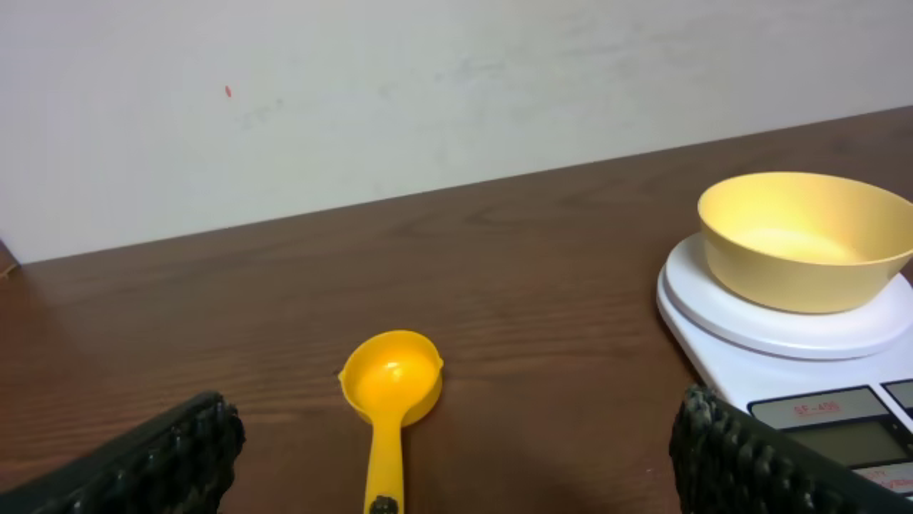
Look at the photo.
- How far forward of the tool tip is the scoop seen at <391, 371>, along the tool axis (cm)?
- 18.0cm.
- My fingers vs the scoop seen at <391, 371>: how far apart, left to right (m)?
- 0.046m left.
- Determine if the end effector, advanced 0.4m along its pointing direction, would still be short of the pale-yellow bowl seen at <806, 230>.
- No.
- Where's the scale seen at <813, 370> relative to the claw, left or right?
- Right.
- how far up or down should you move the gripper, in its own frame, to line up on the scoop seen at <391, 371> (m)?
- 0.138m down.
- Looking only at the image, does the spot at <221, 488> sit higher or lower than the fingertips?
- Lower.
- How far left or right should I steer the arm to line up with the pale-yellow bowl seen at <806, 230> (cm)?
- 24.6cm right.
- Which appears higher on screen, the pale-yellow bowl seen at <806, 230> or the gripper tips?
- The pale-yellow bowl seen at <806, 230>.
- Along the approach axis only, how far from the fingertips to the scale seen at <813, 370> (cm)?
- 13.2cm.
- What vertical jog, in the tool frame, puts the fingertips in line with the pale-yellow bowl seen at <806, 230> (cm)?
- 5.4cm down.
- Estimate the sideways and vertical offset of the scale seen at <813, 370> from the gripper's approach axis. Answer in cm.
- 19.8cm right, then 9.7cm down.
